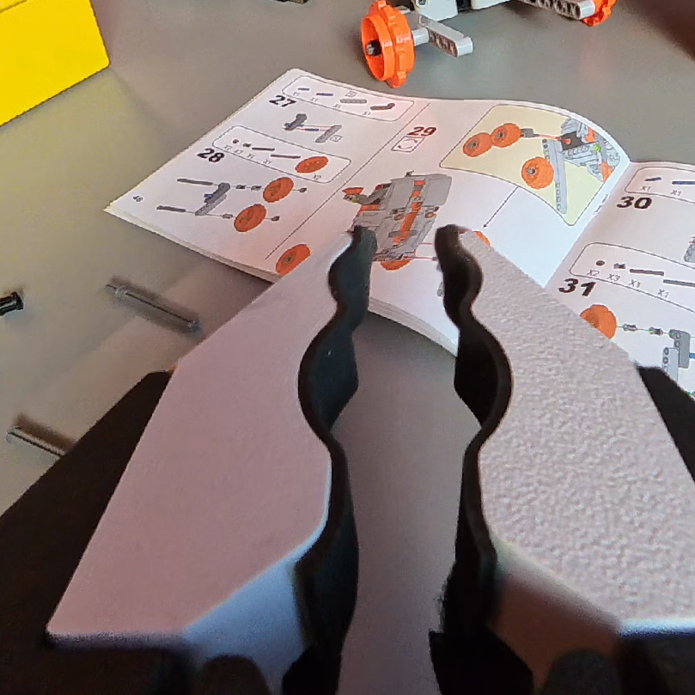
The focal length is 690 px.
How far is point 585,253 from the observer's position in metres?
0.238

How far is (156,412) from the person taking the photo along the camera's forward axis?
9.2cm

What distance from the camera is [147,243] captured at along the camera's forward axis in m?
0.286

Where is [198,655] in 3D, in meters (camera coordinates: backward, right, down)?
(-0.067, -0.013, 0.028)

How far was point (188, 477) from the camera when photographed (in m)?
0.083

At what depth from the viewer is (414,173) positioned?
27.0 cm

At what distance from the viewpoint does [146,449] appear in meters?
0.087

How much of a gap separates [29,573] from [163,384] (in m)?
0.029

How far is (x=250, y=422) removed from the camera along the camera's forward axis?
89mm

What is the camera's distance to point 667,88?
0.300 metres

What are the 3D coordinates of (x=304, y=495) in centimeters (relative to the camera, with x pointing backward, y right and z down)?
(-7.9, -0.4, 1.6)

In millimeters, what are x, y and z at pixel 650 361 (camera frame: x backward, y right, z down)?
(-203, 92, 4)

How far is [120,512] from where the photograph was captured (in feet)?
0.261
